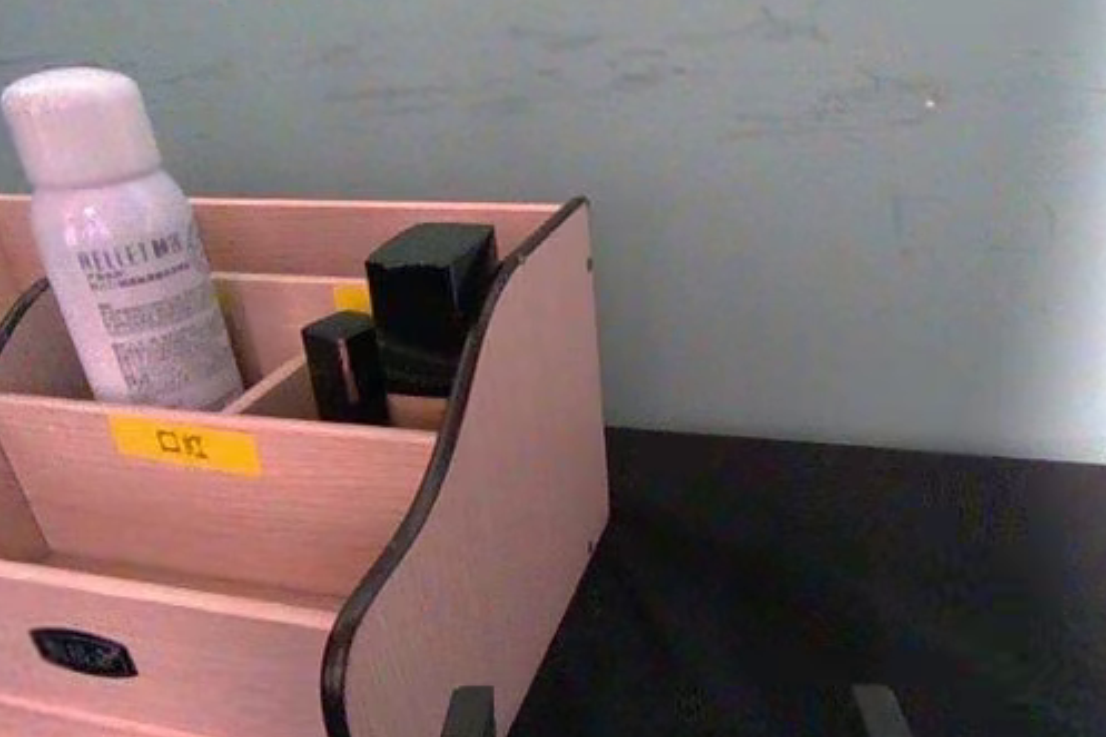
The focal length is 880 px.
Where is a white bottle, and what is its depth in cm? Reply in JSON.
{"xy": [114, 225], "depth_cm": 25.0}
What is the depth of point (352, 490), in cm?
24.6
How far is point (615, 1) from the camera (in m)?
0.360
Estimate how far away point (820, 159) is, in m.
0.373
